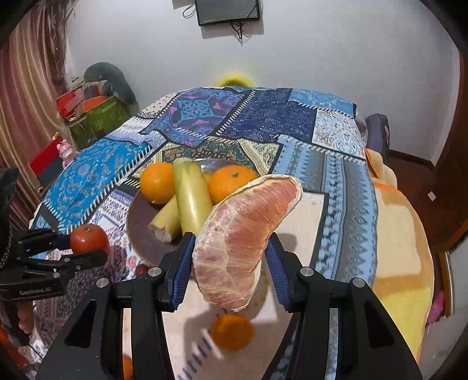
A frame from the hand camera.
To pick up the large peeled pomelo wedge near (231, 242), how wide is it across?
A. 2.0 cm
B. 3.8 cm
B
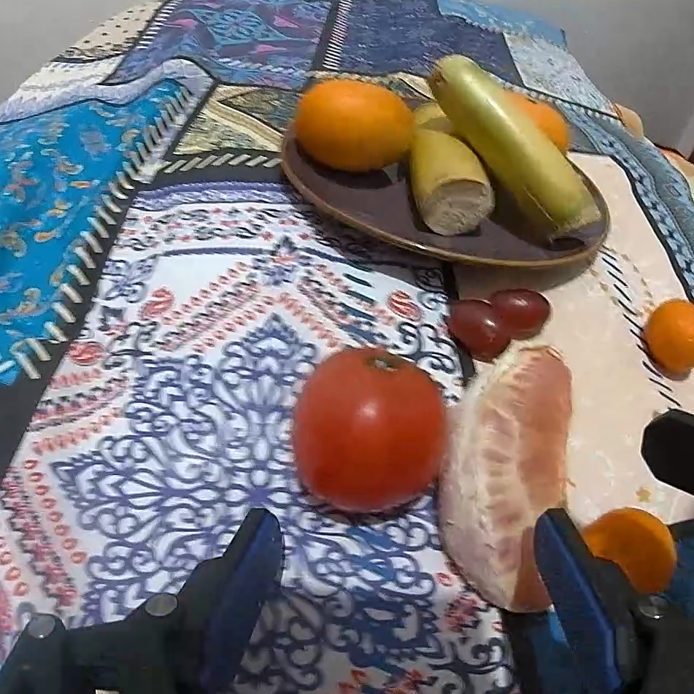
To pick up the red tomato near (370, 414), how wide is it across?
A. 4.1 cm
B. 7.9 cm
A
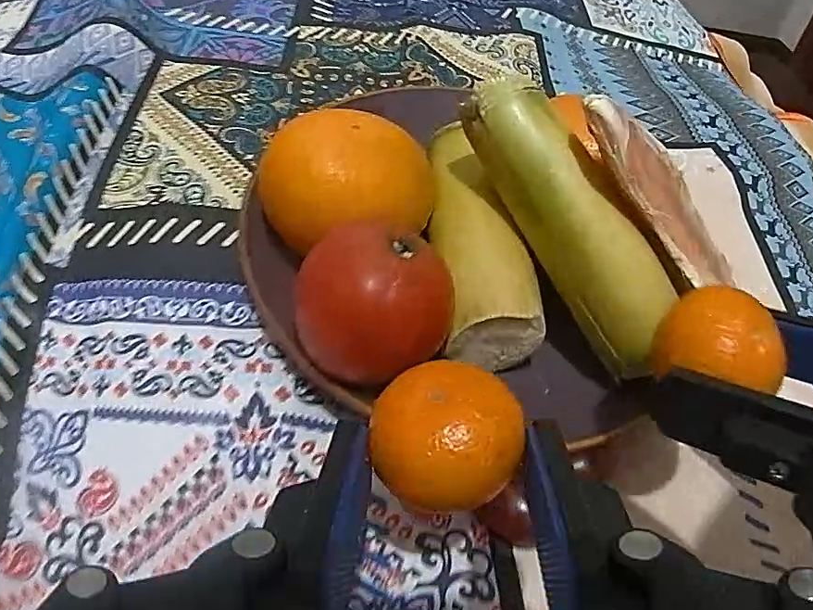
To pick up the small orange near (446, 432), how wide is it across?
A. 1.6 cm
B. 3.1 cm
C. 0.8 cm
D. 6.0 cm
B
